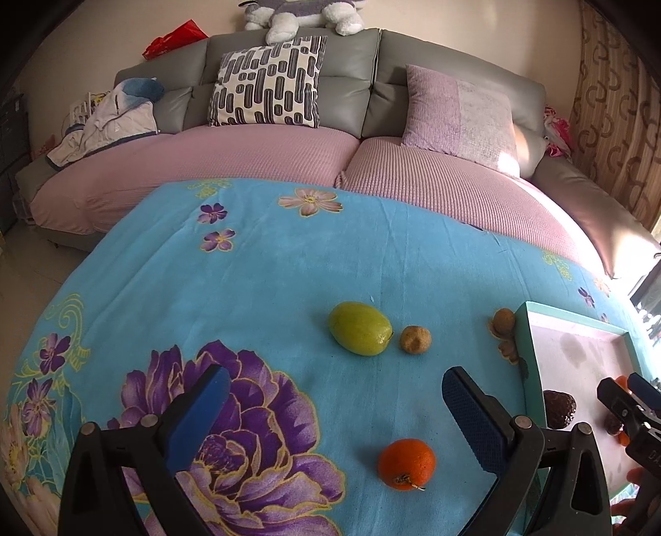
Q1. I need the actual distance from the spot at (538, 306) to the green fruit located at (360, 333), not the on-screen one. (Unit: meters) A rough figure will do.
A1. ~0.20 meters.

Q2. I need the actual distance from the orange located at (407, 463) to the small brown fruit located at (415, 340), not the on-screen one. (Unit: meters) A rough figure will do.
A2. ~0.10 meters.

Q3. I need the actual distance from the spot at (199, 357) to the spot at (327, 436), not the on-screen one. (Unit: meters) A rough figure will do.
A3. ~0.11 meters.

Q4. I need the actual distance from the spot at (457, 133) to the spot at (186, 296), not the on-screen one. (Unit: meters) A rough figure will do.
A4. ~0.76 meters.

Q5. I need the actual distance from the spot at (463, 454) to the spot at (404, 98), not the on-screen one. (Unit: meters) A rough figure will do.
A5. ~0.96 meters.

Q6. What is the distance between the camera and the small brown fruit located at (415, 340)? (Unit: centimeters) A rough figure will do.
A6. ~18 centimeters.

